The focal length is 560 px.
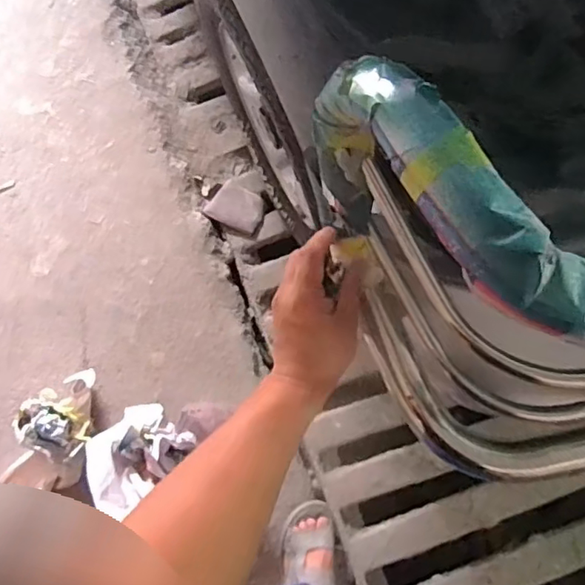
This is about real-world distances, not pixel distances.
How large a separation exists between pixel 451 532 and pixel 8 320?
3.598 feet

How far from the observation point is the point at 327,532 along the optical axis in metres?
1.20

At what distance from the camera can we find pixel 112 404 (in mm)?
1262

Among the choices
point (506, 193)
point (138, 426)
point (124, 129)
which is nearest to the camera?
point (506, 193)

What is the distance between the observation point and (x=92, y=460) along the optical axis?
1.08 metres

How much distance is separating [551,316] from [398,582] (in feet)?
3.71

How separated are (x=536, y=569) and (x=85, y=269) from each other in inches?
45.65

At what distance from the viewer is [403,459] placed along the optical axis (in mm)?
1263

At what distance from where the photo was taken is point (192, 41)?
1568 millimetres

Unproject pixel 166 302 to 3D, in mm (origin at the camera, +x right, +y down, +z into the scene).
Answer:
(-305, 16, 1314)

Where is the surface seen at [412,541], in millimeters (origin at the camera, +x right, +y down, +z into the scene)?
(243, 510, 1247)

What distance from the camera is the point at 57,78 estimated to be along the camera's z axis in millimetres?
1480

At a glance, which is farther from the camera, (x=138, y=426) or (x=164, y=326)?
(x=164, y=326)

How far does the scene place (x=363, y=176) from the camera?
0.39 metres

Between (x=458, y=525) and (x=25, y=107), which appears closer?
(x=458, y=525)

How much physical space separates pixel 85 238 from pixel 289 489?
754 millimetres

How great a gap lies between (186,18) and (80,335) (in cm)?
99.2

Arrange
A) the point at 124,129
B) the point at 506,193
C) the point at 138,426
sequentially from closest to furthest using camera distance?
the point at 506,193, the point at 138,426, the point at 124,129

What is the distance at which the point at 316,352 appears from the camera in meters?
0.46

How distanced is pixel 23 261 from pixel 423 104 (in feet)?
4.16

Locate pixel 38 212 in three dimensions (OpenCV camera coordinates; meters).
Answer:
(-0.646, -0.209, 1.350)

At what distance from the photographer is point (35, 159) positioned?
1393 mm

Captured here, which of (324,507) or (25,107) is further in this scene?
(25,107)
